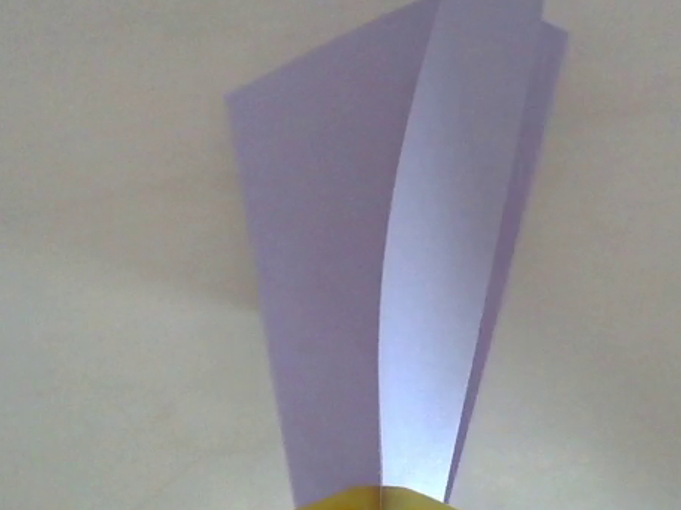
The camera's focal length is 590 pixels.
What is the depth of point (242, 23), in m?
0.143
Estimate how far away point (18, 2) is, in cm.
14.5
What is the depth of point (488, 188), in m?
0.150
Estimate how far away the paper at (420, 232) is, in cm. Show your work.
Actual size ~ 12.2 cm
Edges: (388, 15), (456, 465)
Size in pixels = sqrt((456 - 388)**2 + (465 - 15)**2) = 455 px
Depth = focal length * actual size / size in pixels = 590 * 12.2 / 455 = 15.8 cm
